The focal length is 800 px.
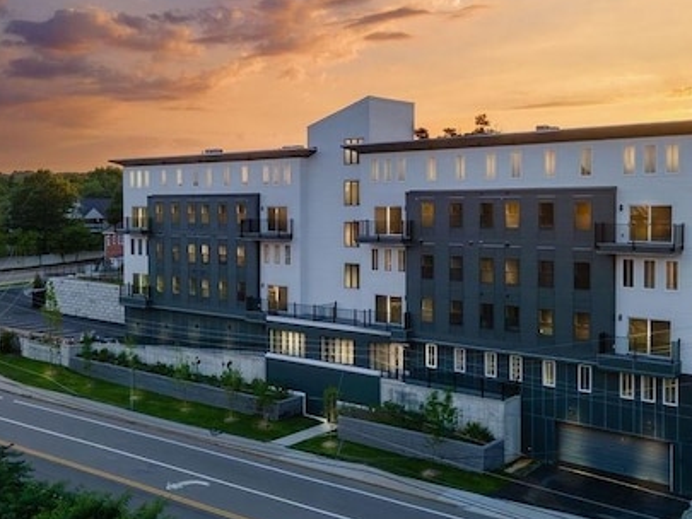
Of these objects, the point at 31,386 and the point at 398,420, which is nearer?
the point at 398,420

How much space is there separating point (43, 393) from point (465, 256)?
1114 inches

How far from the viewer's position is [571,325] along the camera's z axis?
1540 inches

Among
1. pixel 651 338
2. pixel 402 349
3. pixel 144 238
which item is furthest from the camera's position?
pixel 144 238

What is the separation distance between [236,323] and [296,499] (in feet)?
74.8

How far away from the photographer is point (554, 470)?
39.2m

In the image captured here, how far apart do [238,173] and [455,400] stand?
76.7 feet

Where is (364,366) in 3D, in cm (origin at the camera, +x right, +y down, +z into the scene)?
(108, 619, 4665)

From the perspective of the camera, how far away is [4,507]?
2298 centimetres

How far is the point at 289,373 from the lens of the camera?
49.2 metres

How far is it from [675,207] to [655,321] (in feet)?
17.5

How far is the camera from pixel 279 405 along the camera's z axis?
46088 millimetres

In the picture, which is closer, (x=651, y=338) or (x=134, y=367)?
(x=651, y=338)

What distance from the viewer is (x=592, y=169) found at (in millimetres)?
38624

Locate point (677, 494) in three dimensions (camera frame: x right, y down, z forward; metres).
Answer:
(14.71, 10.41, 36.07)

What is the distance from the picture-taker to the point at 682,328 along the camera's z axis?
36.2 meters

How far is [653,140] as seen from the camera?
36759 mm

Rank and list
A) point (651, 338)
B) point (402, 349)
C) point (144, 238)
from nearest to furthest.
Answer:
point (651, 338)
point (402, 349)
point (144, 238)

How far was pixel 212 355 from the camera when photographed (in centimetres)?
5261

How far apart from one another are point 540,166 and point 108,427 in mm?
27137

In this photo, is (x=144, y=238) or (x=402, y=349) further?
(x=144, y=238)

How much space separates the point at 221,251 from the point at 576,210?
26345 millimetres

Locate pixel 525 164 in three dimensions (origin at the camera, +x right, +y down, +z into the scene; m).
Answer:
(9.17, -4.86, 40.73)
